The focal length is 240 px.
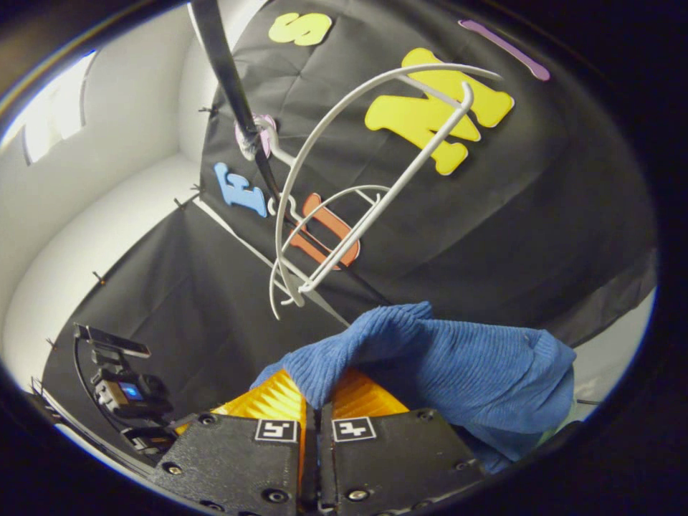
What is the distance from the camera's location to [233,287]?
1.119m

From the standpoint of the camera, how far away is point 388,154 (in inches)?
21.82

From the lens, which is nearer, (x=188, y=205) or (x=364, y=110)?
(x=364, y=110)

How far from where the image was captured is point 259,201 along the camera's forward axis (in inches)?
33.25

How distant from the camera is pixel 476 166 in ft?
1.527

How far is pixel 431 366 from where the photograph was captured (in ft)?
0.399

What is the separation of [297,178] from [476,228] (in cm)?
58.5

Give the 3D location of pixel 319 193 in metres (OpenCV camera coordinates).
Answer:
(-0.074, -0.238, 0.719)

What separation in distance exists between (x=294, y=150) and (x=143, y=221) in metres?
1.580

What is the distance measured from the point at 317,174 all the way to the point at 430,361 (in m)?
0.685

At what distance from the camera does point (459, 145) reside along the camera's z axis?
1.483ft

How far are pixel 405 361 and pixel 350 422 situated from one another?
0.074 metres

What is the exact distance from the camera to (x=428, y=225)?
61.6 cm

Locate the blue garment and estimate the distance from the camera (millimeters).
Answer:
(441,357), 121 millimeters

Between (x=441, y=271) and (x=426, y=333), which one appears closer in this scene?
(x=426, y=333)

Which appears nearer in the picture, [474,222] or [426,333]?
[426,333]

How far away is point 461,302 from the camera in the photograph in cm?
68.3

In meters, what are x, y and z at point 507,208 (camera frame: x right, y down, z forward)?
(0.439, -0.148, 0.484)
